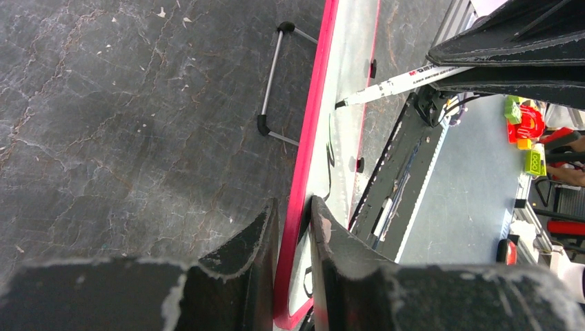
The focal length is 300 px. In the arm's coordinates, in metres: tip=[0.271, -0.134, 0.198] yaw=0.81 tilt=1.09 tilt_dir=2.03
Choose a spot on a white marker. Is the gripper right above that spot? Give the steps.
White marker: pixel (429, 74)
Where the gripper would land: (192, 201)
Offset right in the picture ≈ 0.072 m
Offset up in the picture ≈ 0.073 m
Picture right, in the arm's axes = (cos(yaw), sin(yaw)) = (cos(0.81), sin(0.81)) = (0.689, 0.724)
Picture up, in the arm's axes = (-sin(yaw), cos(yaw)) = (-0.724, 0.689)
Move = offset right * picture right + offset up * picture up = 0.072 * (0.689, 0.724) + 0.073 * (-0.724, 0.689) = (-0.003, 0.102) m
Goal = tip + move = (0.271, -0.134) + (-0.003, 0.102) = (0.268, -0.032) m
Distance to move = sqrt((-0.003)^2 + 0.102^2) = 0.102 m
Lined up (within 0.02 m)? 0.102 >= 0.02, so no
